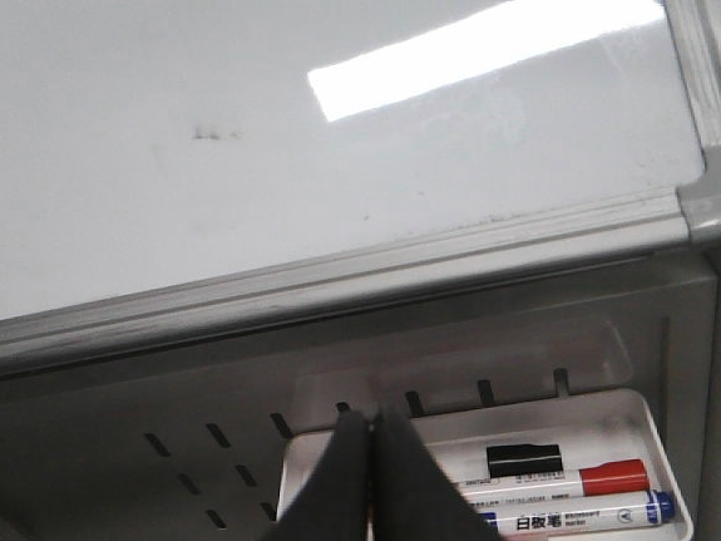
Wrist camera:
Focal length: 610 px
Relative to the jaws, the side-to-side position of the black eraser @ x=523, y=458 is 8.2 cm to the right.
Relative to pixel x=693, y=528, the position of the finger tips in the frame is higher.
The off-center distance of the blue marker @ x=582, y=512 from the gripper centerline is 10.2 cm to the right.
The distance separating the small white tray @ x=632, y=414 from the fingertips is 25.2 cm.
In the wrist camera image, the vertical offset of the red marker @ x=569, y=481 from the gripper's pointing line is 13.0 cm down.
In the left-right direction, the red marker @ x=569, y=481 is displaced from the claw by 10.1 cm to the right.
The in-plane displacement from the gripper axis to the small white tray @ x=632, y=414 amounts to 13.8 cm to the right and 10.6 cm down.
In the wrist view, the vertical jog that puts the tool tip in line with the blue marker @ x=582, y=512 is 13.6 cm down.
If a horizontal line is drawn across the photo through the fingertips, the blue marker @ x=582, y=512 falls below it.
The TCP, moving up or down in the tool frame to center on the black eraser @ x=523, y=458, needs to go 13.0 cm down.
